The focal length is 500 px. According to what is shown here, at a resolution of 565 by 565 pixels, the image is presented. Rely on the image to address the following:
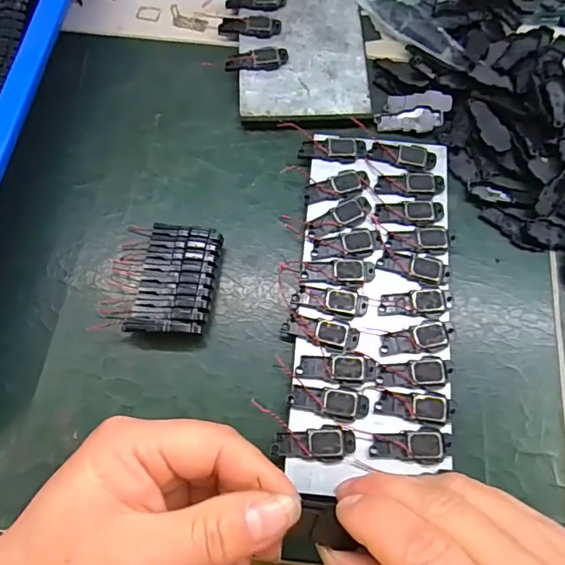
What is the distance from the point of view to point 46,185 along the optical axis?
29.0cm

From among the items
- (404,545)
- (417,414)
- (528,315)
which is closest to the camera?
(404,545)

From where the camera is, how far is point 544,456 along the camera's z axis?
0.793 ft

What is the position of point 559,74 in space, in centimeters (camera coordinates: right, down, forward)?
(17.2, -12.9, 30.8)

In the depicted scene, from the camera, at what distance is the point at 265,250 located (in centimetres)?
27.8

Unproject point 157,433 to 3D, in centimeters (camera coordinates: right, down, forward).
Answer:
(-4.5, 5.5, 17.9)

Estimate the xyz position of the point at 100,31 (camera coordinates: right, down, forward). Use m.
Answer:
(-0.121, -0.167, 0.329)

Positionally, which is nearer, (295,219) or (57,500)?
(57,500)

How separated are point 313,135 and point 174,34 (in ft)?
0.41

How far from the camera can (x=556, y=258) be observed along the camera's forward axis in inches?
11.00

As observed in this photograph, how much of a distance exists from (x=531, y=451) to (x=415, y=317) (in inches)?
3.33

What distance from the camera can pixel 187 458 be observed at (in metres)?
0.18

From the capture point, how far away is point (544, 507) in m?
0.23

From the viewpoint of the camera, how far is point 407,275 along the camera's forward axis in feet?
0.87

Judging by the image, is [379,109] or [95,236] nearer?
[95,236]

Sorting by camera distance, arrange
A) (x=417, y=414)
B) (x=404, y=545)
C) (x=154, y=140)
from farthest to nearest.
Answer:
(x=154, y=140) → (x=417, y=414) → (x=404, y=545)

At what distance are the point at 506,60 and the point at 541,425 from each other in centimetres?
22.1

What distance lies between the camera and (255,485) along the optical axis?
18.1cm

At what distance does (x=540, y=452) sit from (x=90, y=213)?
0.884 ft

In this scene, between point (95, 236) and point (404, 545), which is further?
point (95, 236)

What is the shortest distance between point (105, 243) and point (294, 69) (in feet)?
0.52

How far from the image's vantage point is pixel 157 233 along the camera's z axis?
269mm

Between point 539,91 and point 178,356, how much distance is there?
0.855 ft
